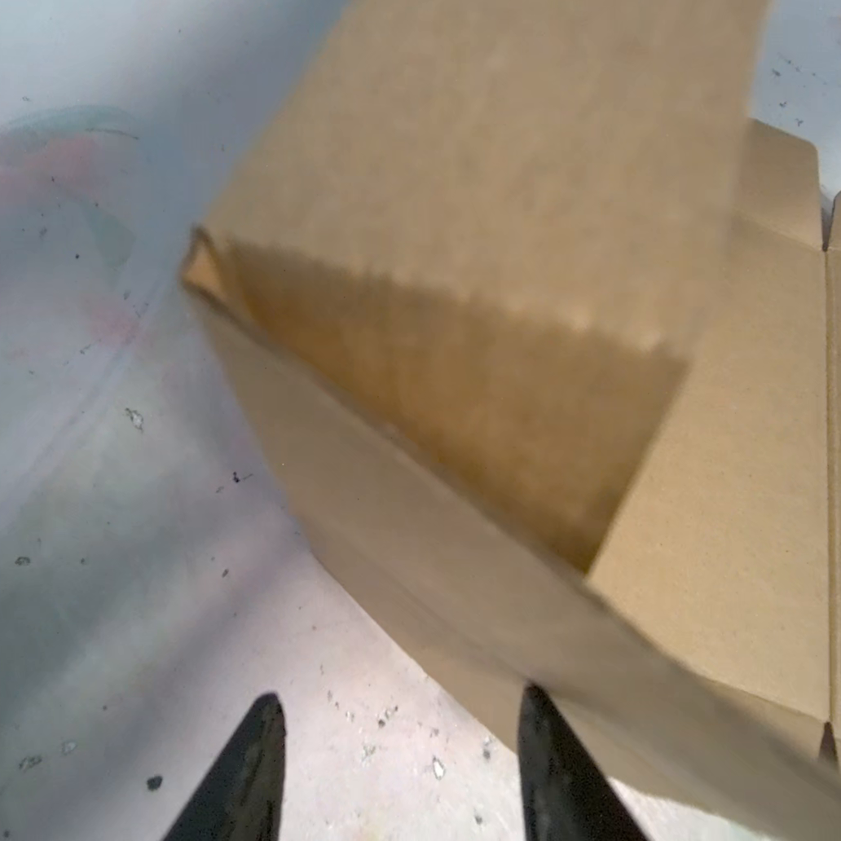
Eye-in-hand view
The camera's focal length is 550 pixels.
Tell me how the hand must move, in its own frame, to be at the cardboard located at (480,258). I need it in cm. Roughly is fine. Count right and up and forward as positive.
(1, 8, -1)
